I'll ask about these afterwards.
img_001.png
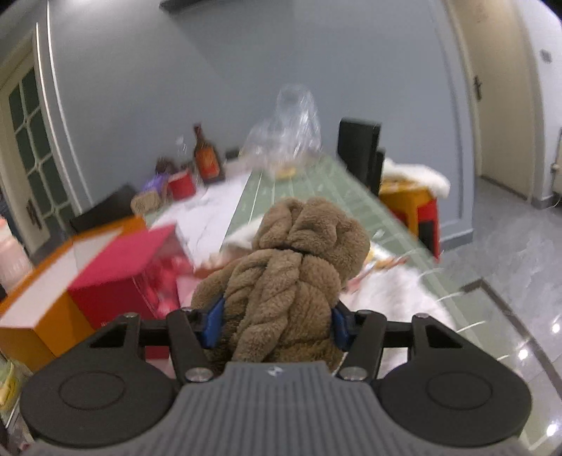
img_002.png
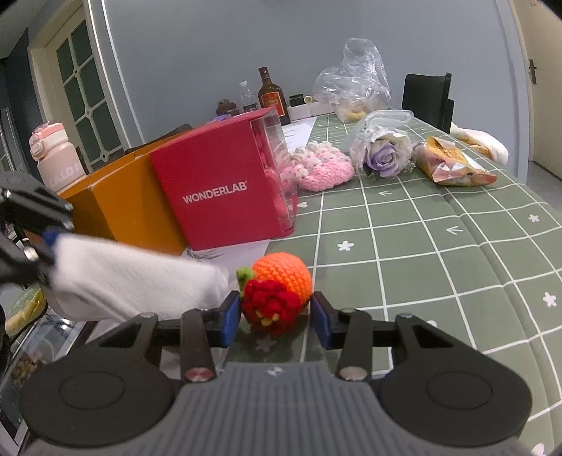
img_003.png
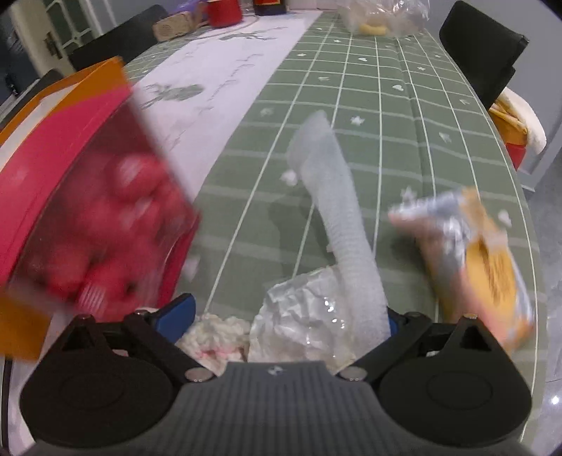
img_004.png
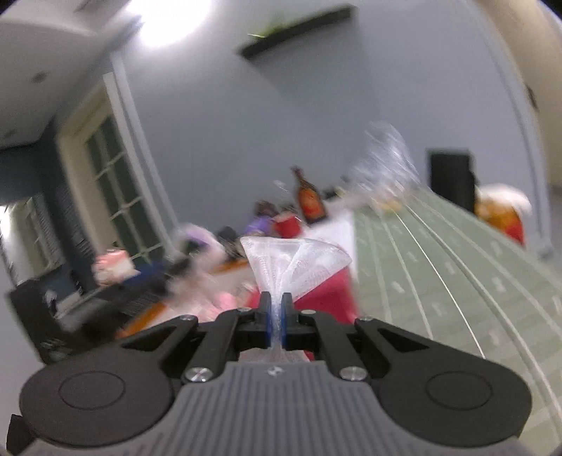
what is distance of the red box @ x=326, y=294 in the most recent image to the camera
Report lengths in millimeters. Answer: about 254 mm
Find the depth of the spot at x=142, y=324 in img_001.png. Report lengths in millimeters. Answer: about 88 mm
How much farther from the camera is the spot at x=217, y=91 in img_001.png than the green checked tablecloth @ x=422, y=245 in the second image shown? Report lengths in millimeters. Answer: 812 mm
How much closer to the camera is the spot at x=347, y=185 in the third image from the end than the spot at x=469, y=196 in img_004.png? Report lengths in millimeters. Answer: 253 mm
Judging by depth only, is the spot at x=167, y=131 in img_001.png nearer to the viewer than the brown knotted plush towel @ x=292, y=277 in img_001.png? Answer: no
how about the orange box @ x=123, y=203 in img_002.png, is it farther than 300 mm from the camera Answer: no
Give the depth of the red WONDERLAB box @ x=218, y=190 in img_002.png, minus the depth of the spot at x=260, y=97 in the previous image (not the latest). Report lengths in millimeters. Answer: -52 mm
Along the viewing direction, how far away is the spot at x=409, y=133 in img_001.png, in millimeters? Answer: about 1090 mm
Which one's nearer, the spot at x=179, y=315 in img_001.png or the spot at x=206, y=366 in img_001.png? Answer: the spot at x=206, y=366 in img_001.png
